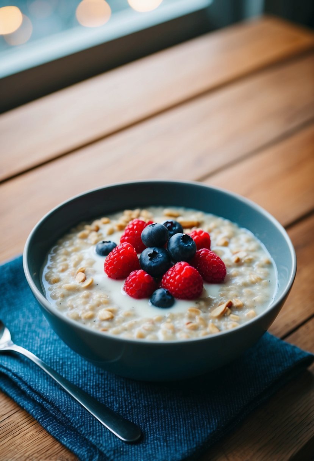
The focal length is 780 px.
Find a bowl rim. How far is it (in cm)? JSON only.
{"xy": [146, 341], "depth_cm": 39.0}
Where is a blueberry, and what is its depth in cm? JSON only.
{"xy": [155, 261], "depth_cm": 43.6}
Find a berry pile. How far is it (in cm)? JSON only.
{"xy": [162, 261], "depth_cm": 43.6}
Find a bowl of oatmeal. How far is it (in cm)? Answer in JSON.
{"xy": [192, 302], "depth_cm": 43.5}
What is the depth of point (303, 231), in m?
0.552
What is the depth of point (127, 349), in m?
0.395
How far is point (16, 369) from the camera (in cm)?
44.1
